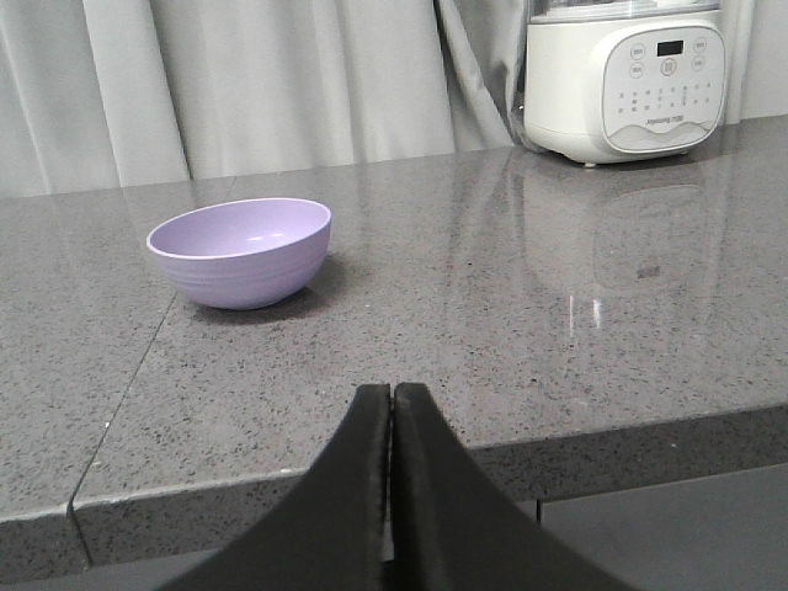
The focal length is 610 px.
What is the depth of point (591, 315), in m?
0.405
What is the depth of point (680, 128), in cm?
70.3
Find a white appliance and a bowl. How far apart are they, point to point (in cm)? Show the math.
White appliance: pixel (624, 74), depth: about 66.9 cm
Bowl: pixel (239, 255), depth: about 39.6 cm
Gap in the image plane: about 40.7 cm
Depth gap = 66.9 - 39.6 = 27.3 cm
Distance = sqrt(gap in the image plane^2 + depth gap^2) = sqrt(40.7^2 + 27.3^2) = 49.0 cm
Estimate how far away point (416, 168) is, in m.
0.834
